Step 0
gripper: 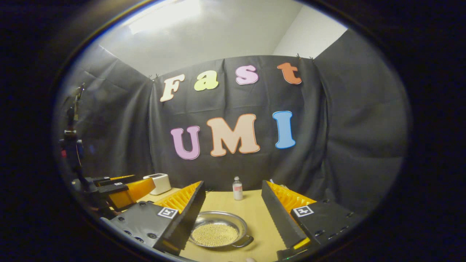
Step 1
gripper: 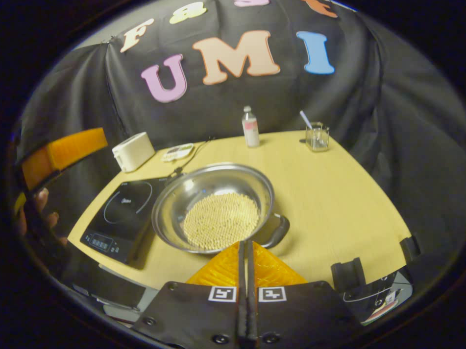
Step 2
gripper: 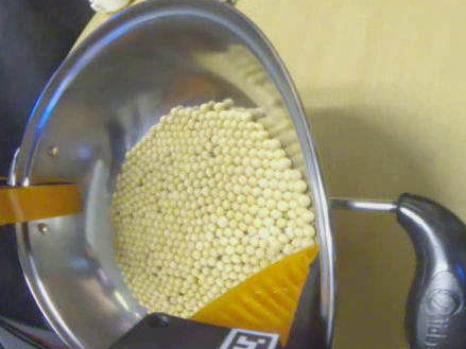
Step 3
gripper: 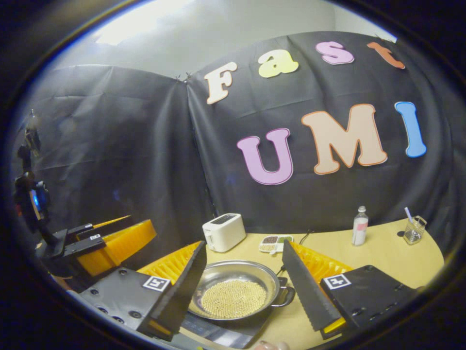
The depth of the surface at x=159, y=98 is 823 mm.
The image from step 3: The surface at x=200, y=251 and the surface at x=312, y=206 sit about 697 mm from each other.
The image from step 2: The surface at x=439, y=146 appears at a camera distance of 216 mm.
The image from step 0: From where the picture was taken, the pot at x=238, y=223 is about 352 mm away.
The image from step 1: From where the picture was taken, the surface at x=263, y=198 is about 331 mm away.
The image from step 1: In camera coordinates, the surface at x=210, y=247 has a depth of 274 mm.
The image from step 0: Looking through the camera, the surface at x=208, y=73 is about 958 mm away.
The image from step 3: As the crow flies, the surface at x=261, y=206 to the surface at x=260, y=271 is 485 mm.
